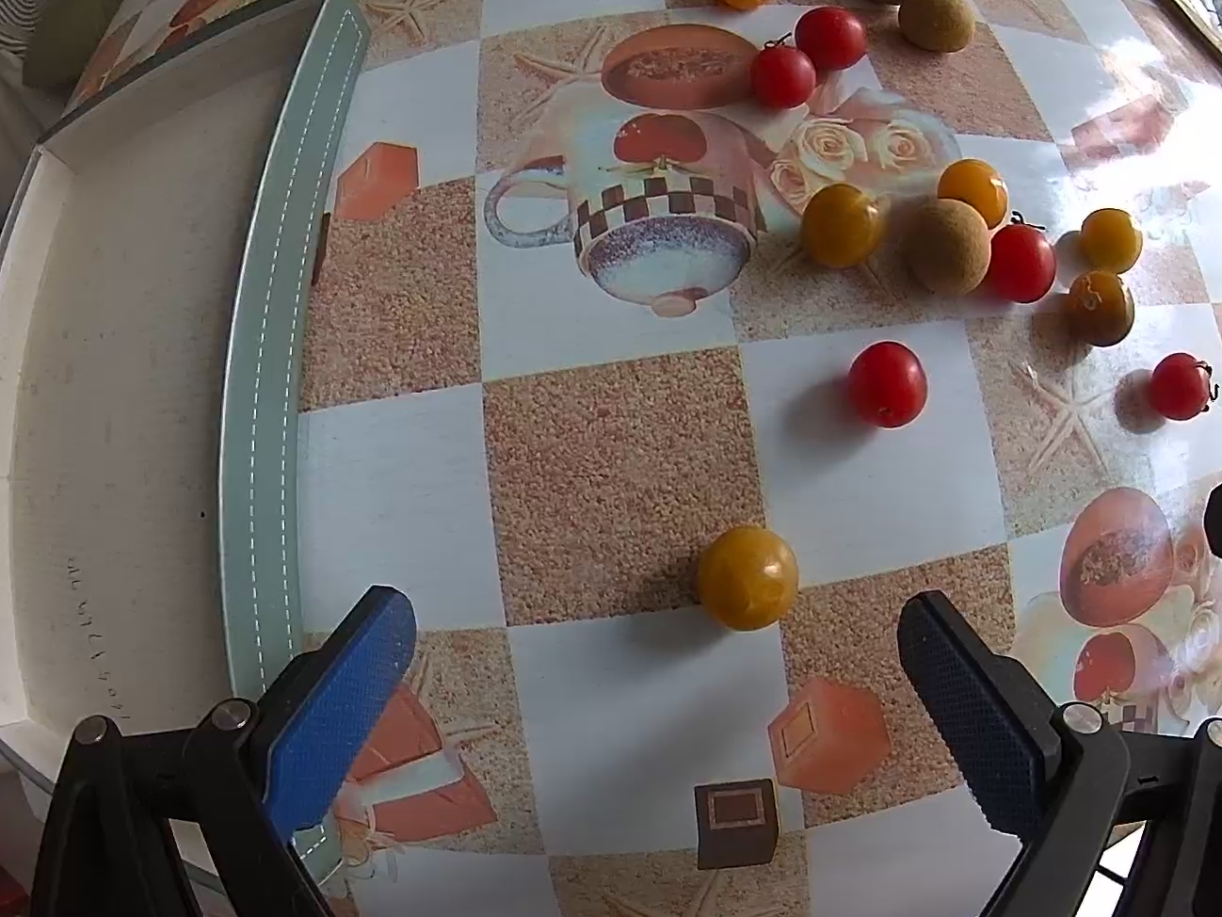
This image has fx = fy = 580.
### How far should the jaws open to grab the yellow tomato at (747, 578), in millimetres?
~23 millimetres.

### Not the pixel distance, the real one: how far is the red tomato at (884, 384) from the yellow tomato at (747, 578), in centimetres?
~5.3 centimetres.

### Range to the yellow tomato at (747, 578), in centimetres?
~11.7 centimetres.

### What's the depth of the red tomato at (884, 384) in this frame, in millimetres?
~125 millimetres.

